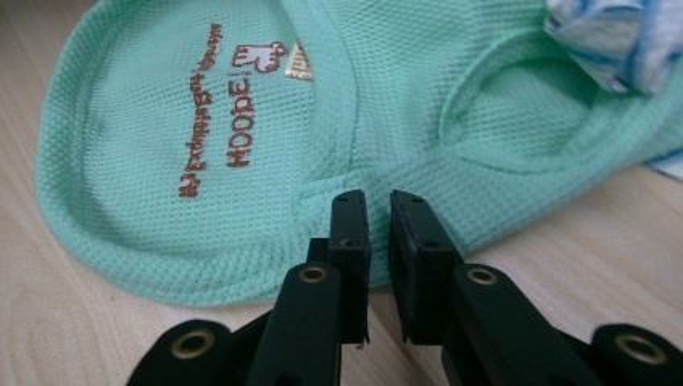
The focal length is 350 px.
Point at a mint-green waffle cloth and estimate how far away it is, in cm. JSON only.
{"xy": [202, 148], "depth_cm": 12.1}
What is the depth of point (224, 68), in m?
0.146
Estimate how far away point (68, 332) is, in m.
0.116
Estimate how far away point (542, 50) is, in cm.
11.5
